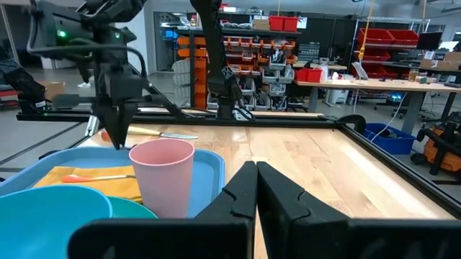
- Determine whether the pink cup or the yellow napkin is closer to the camera.
= pink cup
- Please work out how wide the pink cup is. I need it in cm.
= 6.5
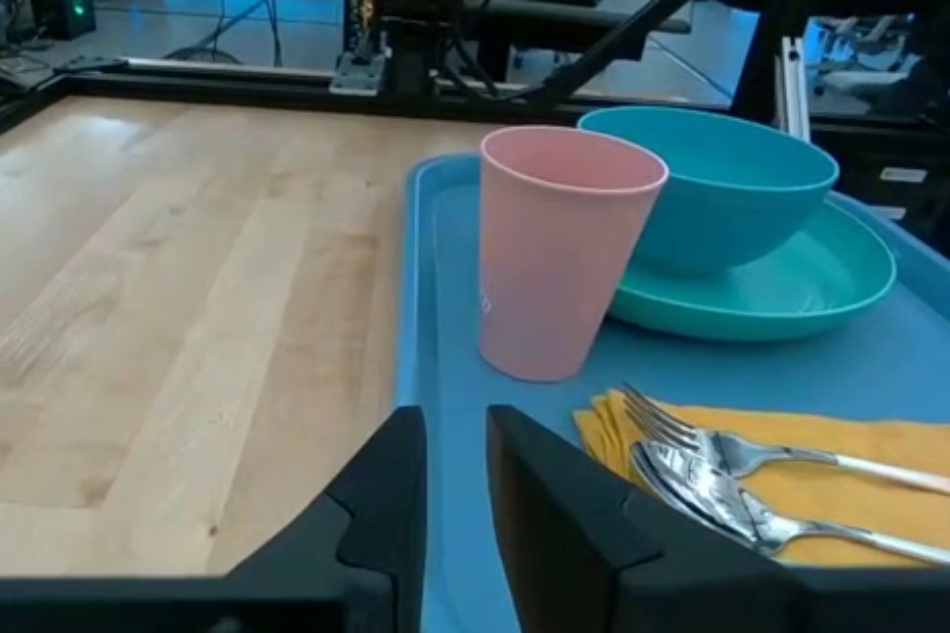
- Determine whether the plate at (783, 297) or the cup at (548, 239) is closer to the camera.
= cup
- Please work out how wide the cup at (548, 239) is. I need it in cm.
= 6.8
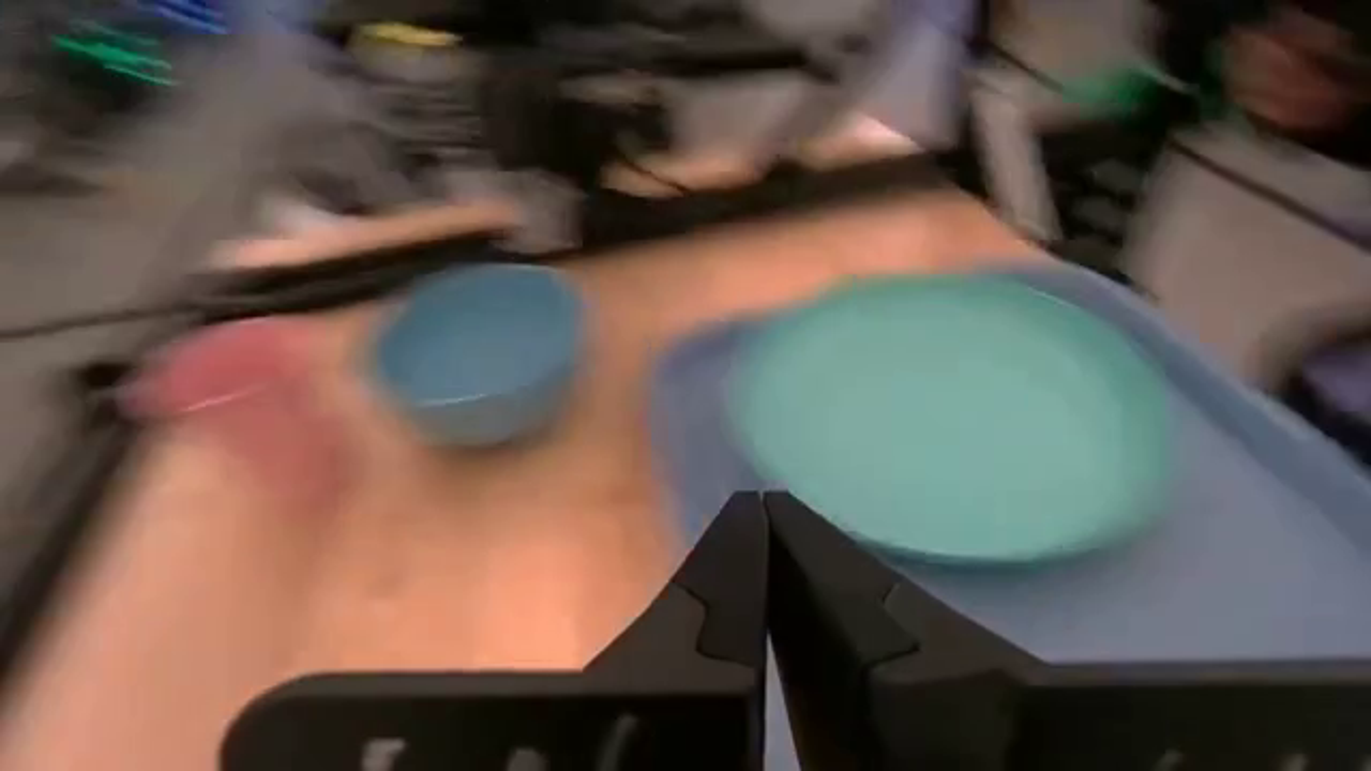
- Please work out how wide the turquoise bowl at (478, 343) is. I need it in cm.
= 13.2
